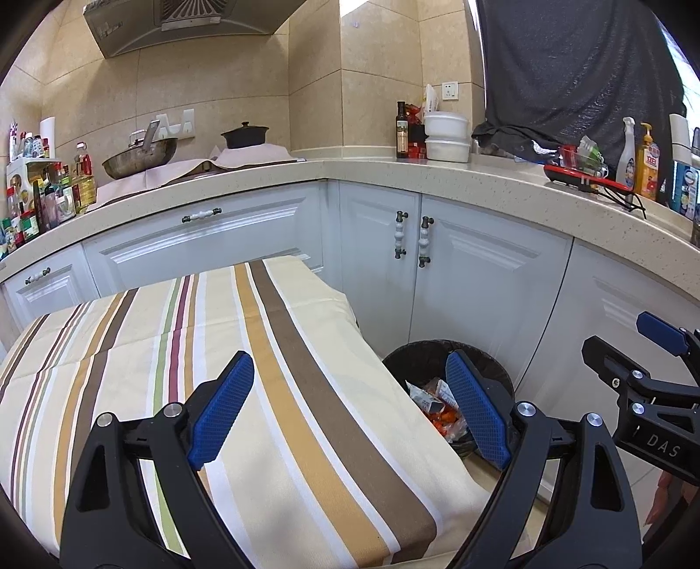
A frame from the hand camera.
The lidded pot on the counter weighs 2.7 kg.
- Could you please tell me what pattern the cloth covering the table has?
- The cloth has a pattern of stripes running along it.
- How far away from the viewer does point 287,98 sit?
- approximately 1113 millimetres
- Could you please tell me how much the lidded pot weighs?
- 2.7 kg
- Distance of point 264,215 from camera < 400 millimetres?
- no
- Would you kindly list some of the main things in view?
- In view are a covered table, a bin with rubbish in it, cupboards, a counter, a wok, a lidded pot, several bottles and a range hood.
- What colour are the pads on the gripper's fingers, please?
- The pads on the gripper's fingers are blue.
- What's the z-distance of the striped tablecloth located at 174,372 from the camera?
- approximately 248 millimetres
